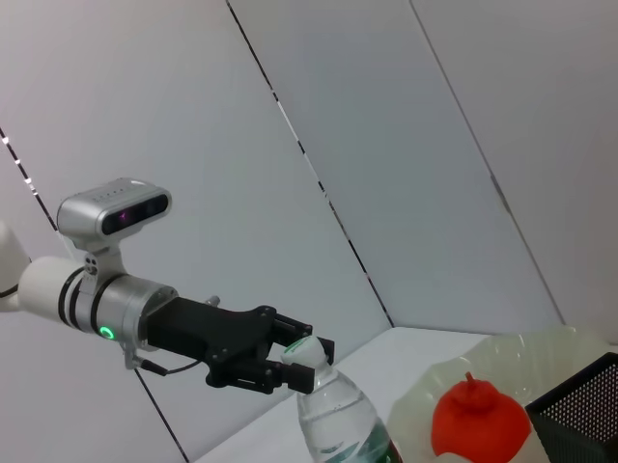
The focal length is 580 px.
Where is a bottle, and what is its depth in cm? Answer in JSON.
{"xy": [342, 426], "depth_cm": 42.1}
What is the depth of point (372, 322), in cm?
103.1
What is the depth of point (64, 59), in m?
0.86
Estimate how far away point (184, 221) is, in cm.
91.7
